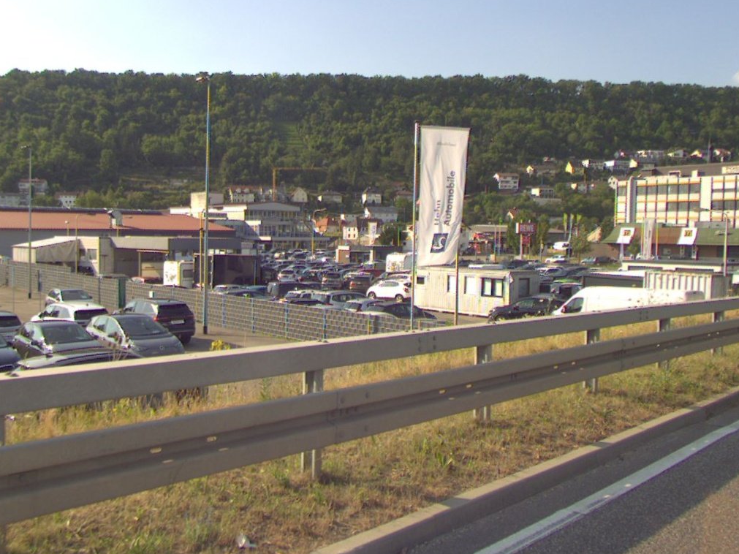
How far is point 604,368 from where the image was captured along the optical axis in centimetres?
688

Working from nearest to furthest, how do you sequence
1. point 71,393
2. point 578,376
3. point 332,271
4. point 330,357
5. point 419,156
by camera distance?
1. point 578,376
2. point 71,393
3. point 419,156
4. point 330,357
5. point 332,271

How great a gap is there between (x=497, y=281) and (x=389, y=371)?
119 feet

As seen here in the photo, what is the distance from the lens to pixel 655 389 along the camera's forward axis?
7.71 meters

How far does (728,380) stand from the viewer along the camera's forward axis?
845 centimetres

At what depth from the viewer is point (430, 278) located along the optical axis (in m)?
46.4

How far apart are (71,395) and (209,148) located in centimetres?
1697

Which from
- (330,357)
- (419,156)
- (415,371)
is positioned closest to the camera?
(415,371)

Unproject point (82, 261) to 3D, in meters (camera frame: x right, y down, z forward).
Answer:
(-23.85, -1.23, 57.55)

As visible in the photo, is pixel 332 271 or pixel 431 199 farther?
pixel 332 271

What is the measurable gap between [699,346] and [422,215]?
43.7 ft

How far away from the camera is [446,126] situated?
859 inches

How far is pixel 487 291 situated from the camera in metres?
43.3

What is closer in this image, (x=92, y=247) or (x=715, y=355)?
(x=715, y=355)

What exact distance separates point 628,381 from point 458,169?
578 inches

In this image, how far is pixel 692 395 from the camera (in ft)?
25.0

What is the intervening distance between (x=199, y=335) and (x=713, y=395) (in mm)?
22727

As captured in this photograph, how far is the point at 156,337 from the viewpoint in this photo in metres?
20.4

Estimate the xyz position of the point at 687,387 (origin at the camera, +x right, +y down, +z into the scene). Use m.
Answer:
(3.15, 1.07, 7.95)

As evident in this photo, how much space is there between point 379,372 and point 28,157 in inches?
1816

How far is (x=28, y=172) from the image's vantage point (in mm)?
46577

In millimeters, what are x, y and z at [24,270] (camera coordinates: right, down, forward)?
(-28495, -486, 56626)

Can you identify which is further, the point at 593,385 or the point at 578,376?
the point at 593,385
